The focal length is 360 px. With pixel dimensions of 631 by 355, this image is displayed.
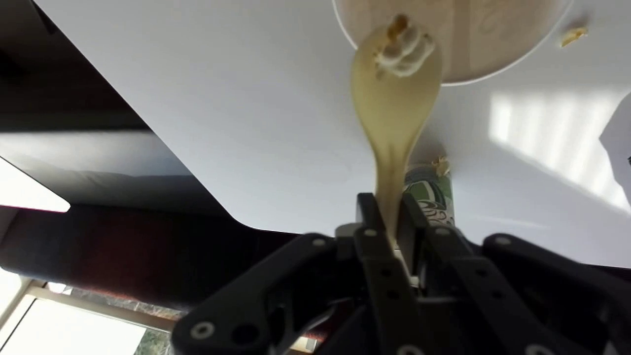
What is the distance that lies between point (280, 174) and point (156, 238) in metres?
0.965

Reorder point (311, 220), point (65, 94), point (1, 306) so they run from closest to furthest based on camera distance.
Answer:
point (311, 220)
point (65, 94)
point (1, 306)

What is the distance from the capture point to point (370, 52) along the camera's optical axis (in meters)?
0.136

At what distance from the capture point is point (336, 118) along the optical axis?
0.375 m

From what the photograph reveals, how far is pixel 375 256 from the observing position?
0.108m

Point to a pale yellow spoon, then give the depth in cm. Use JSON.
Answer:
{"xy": [394, 113], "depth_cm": 14.3}

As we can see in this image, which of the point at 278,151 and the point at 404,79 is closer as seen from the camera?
the point at 404,79

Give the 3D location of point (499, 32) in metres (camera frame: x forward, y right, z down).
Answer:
(0.156, 0.078, -0.063)

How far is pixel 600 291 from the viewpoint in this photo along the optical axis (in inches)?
3.79

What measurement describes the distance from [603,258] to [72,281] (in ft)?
5.279

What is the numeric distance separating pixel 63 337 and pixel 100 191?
3.291 feet

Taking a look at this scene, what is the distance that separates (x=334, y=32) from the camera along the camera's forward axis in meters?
0.295

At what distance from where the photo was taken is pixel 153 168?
1.011 metres

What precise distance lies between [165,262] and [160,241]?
8.1 cm

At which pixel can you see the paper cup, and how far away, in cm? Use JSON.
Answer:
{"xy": [493, 44], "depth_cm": 15.9}

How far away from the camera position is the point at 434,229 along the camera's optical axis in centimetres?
13.0

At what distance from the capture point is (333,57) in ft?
1.035

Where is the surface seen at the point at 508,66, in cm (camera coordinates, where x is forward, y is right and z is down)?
(15.5, 8.1, -4.8)

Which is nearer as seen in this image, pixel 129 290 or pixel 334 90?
pixel 334 90
